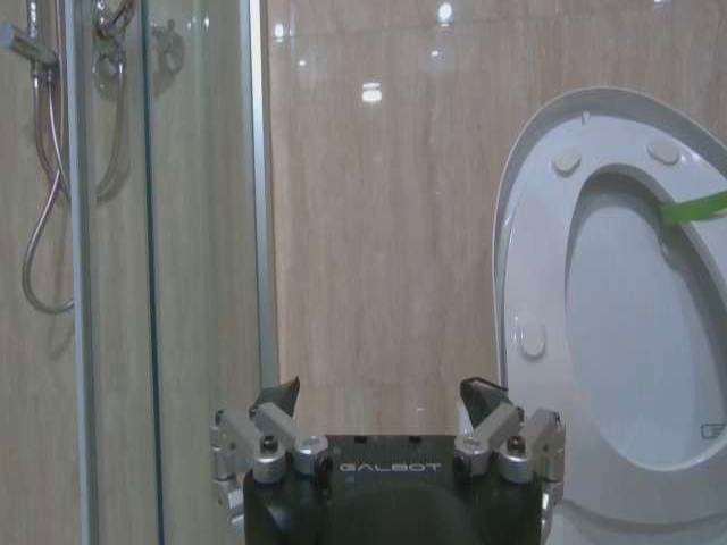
Query: The spot at pixel <592, 442> vs the spot at pixel <524, 135>, which is nearer the lens?
Result: spot at pixel <592, 442>
Query: The spot at pixel <310, 110> vs the spot at pixel <225, 89>, which is nearer the lens?
Result: spot at pixel <225, 89>
Query: The spot at pixel <307, 254> vs the spot at pixel <103, 178>, which is nearer the lens?
Result: spot at pixel <103, 178>
Query: What's the distance to the spot at pixel <401, 50> from the camera position in m?
Result: 0.825
Query: how far between the spot at pixel <310, 110> and the spot at pixel <225, 89>
Use m.
Result: 0.190
Query: Checking: how far is the spot at pixel <524, 135> from the spot at pixel <592, 442> in m?
Result: 0.337
